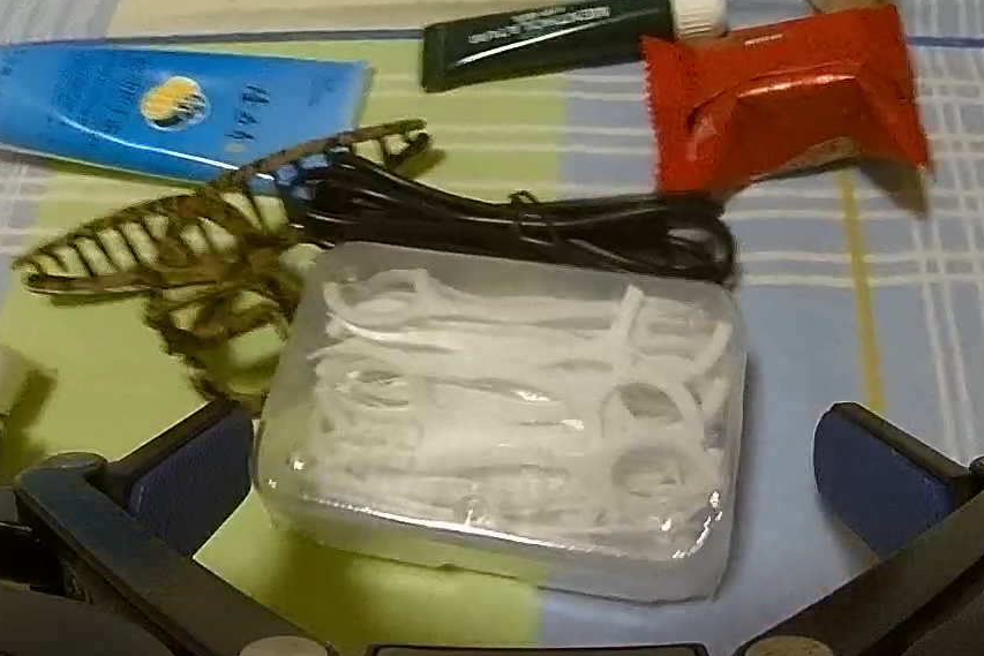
Question: Along the horizontal axis of the image, is the red packet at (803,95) left or right of the blue tube?
Answer: right

Question: Is the width of the red packet greater than 20 millimeters?
Answer: yes

